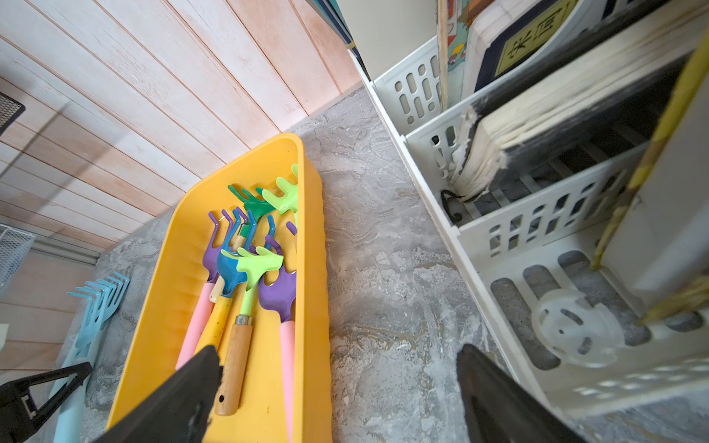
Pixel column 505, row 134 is 0.135 m above the tabletop.
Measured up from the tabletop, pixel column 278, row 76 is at 0.064 m.
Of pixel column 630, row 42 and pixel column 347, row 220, pixel column 630, row 42 is higher.
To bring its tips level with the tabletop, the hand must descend 0.136 m.
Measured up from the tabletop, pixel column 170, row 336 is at 0.043 m.
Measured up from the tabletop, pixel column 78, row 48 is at 0.250 m.
